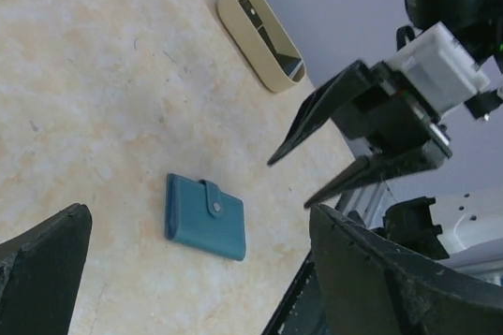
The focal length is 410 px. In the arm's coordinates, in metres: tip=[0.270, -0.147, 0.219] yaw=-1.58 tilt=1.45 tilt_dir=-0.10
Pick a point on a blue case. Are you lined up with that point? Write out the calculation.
Blue case: at (206, 226)
Going straight down, the gripper lands at: (15, 305)
Gap right in the image ≈ 0.172 m
Gap up in the image ≈ 0.103 m
Image right, in the arm's axes = (cos(yaw), sin(yaw)) = (cos(-1.58), sin(-1.58)) = (-0.009, -1.000)
Image up, in the arm's axes = (-sin(yaw), cos(yaw)) = (1.000, -0.009)
Move = gap right × image right + gap up × image up = 0.172 × (-0.009, -1.000) + 0.103 × (1.000, -0.009) = (0.101, -0.173) m
New position = tip + move = (0.270, -0.147) + (0.101, -0.173) = (0.371, -0.320) m
Length of the move = √(0.101² + (-0.173)²) = 0.200 m
Lined up (within 0.02 m)? 0.200 ≥ 0.02, so no
